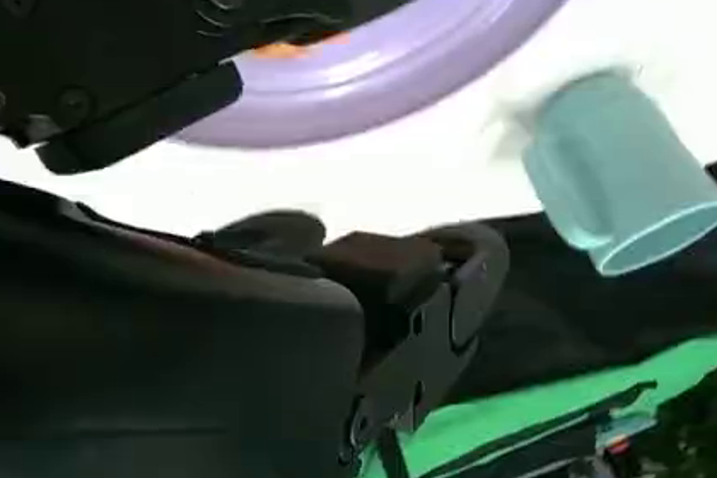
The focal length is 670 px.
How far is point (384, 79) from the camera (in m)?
0.29
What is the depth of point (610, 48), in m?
0.37
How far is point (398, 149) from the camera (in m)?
0.38
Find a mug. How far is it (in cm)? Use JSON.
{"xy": [629, 198], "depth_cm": 34.7}
